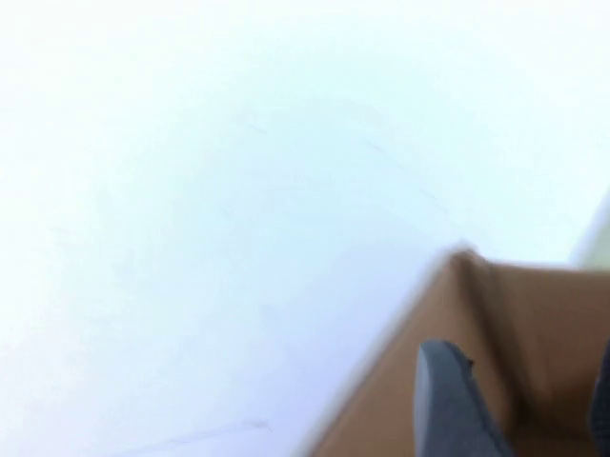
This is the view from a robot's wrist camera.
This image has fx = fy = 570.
<question>Tell me which of the spot at [245, 84] and the spot at [46, 141] is more distant from the lens.</question>
<answer>The spot at [245, 84], I'd say.</answer>
<question>From the camera, how far is the spot at [587, 218] (inches)?</question>
<answer>Looks like 26.1 inches.</answer>
<question>Ranking the spot at [122, 205] and the spot at [339, 370] by distance from the camera, which comes out farther?</question>
<answer>The spot at [339, 370] is further.</answer>
<question>Report the depth value at the spot at [375, 147]. Give it in inches.</question>
<answer>16.2 inches.</answer>
